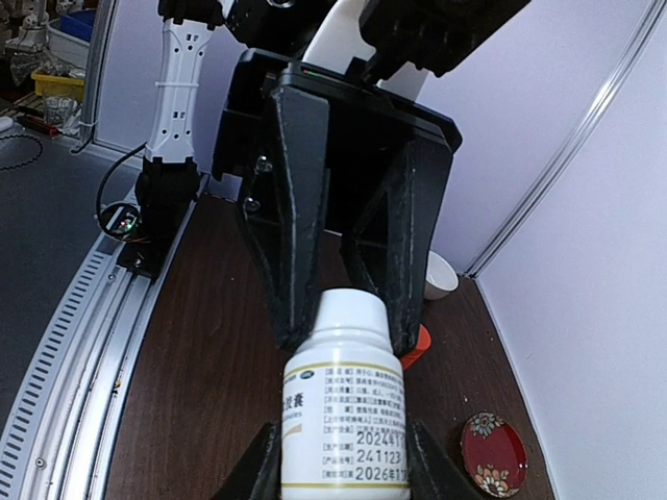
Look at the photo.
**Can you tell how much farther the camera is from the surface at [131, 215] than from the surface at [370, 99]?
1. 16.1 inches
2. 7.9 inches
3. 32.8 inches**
1

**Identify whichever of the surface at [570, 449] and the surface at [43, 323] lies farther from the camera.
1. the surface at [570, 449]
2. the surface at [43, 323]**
1

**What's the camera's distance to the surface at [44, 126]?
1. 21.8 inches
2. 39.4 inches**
1

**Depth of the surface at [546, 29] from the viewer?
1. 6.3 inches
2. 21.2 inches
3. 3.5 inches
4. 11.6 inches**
2

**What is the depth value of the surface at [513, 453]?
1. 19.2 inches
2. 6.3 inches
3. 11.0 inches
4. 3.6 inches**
1

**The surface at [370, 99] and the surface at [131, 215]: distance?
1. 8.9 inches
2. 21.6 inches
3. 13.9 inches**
2

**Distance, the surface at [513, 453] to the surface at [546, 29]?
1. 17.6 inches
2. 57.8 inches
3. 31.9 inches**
3

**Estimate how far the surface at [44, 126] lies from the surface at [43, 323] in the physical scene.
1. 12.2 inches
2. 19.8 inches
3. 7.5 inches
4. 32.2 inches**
2

